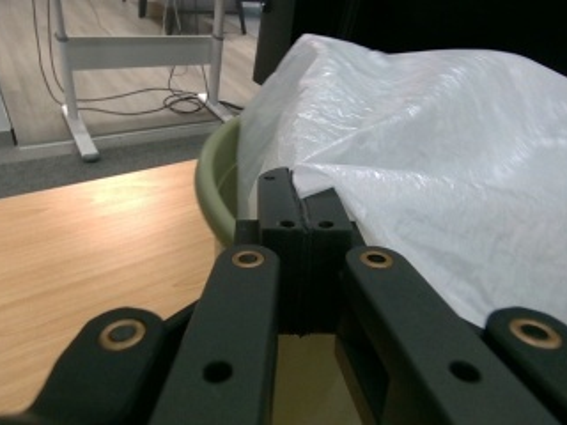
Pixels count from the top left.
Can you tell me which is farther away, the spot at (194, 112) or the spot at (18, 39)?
The spot at (18, 39)

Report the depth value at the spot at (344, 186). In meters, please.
Roughly 0.12 m

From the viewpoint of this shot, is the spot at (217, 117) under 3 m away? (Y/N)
Y

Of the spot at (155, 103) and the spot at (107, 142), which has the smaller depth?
The spot at (107, 142)

